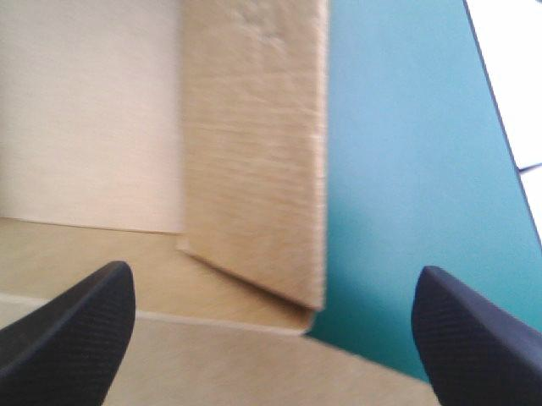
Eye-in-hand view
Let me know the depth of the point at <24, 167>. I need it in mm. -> 275 mm
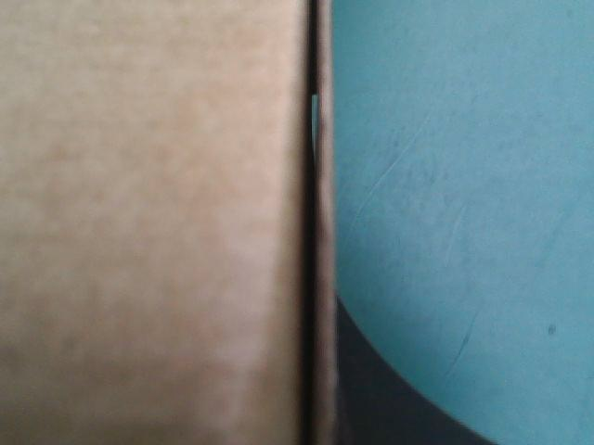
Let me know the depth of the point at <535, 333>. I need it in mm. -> 212 mm
